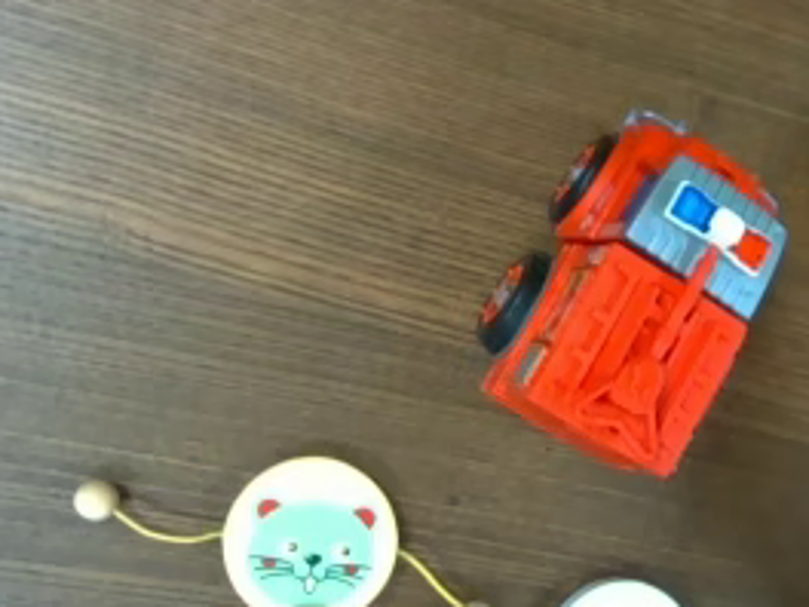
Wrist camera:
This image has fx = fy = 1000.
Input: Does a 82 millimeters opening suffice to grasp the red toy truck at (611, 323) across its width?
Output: yes
